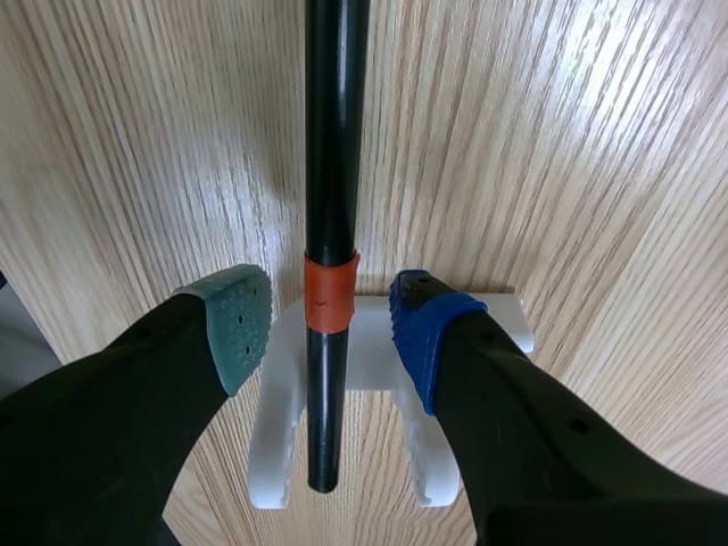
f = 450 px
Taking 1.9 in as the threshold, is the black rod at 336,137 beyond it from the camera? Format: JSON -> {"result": true}
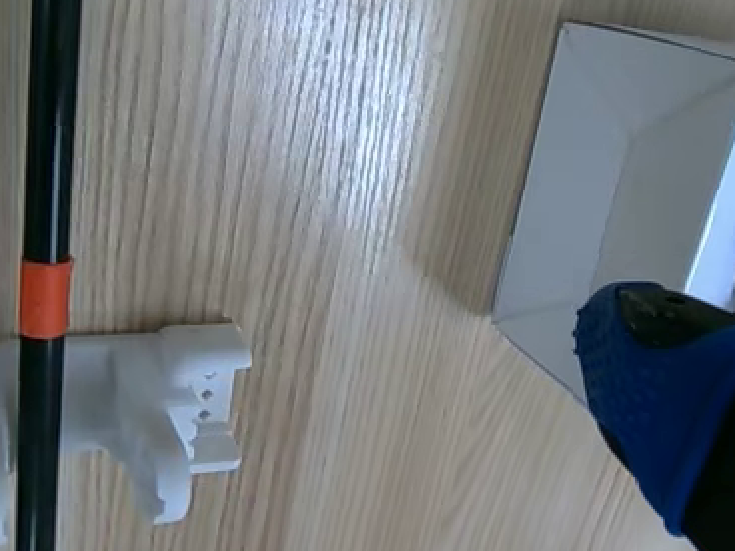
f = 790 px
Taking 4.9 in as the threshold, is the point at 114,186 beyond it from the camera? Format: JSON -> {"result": true}
